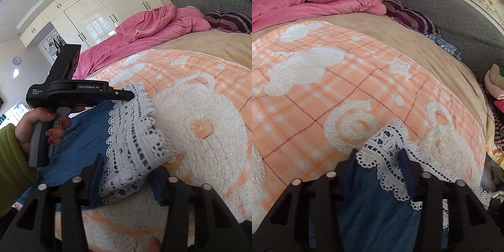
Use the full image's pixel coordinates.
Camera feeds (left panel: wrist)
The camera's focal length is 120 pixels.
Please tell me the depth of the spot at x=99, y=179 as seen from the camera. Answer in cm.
Maybe 9.0cm.
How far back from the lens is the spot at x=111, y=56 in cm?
Approximately 69.1cm.
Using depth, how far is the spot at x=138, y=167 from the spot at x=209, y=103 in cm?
Somewhere around 11.8cm.
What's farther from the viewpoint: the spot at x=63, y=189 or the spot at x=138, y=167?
Farther: the spot at x=138, y=167
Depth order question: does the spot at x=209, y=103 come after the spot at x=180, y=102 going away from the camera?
No
